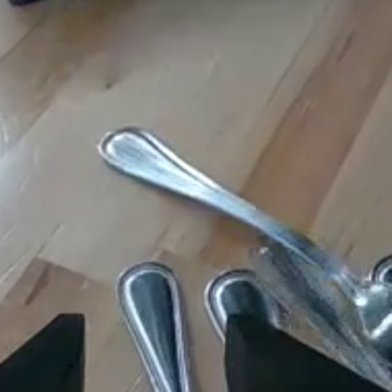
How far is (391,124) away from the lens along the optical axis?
26.3 centimetres

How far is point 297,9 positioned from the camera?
31.6 cm

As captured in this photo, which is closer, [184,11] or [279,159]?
[279,159]

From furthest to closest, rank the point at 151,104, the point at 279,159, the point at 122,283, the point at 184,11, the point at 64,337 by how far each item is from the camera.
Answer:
the point at 184,11
the point at 151,104
the point at 279,159
the point at 122,283
the point at 64,337

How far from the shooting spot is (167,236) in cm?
24.2

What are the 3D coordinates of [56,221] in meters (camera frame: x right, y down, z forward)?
(-0.054, 0.010, 0.253)

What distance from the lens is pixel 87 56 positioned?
0.318 metres

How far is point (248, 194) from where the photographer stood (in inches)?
9.85

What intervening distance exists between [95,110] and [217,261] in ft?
0.324

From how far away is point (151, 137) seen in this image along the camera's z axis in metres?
0.276

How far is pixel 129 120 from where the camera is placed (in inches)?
11.19

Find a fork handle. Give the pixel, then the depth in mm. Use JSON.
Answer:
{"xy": [157, 337], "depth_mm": 213}

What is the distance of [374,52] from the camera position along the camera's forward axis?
0.951 ft

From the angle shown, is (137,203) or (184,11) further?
(184,11)

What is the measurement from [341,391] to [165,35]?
26.0cm

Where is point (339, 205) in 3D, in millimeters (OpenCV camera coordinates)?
(48, 4, 241)

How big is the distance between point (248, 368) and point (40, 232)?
6.72 inches

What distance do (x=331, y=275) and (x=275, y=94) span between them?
91 millimetres
